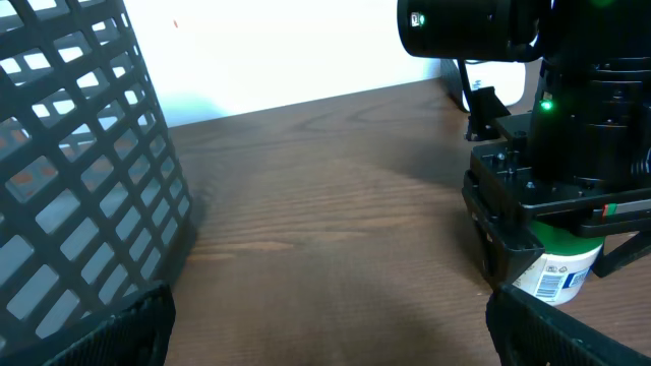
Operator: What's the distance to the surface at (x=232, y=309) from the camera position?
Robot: I'd say 27.8 cm.
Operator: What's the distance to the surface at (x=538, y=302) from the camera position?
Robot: I'd say 7.8 cm.
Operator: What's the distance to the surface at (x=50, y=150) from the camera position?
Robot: I'd say 17.4 cm.
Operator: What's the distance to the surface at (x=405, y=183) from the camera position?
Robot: I'd say 37.5 cm.
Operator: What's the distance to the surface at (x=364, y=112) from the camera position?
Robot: I'd say 53.0 cm.
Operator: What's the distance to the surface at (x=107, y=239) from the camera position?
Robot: I'd say 21.5 cm.
